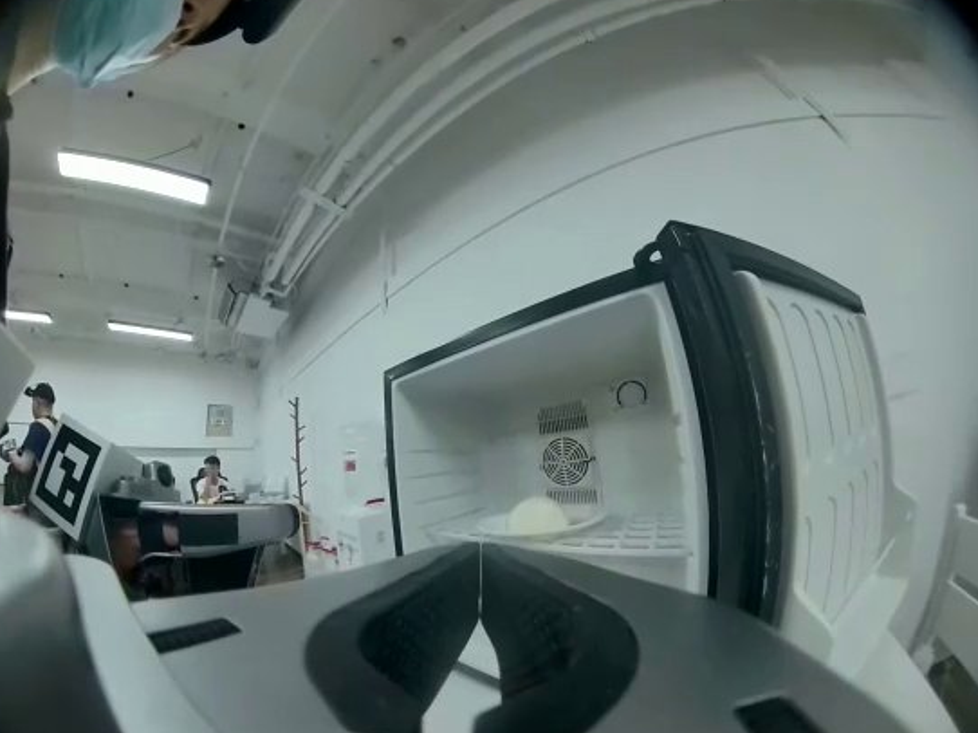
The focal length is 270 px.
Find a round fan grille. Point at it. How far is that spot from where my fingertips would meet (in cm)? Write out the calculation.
Where the fingertips would meet: pixel (469, 536), depth ≈ 10.7 cm
Round fan grille: pixel (565, 459), depth ≈ 43.6 cm
Ahead = object depth − fingertip depth = 43.6 − 10.7 = 32.9 cm
Right of the fingertips ≈ 13.9 cm
Down from the fingertips ≈ 3.2 cm
Distance = √(ahead² + right² + down²) = √(32.9² + 13.9² + 3.2²) = 35.9 cm
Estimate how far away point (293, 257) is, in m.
1.84
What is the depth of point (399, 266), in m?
1.56
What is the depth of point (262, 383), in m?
3.58
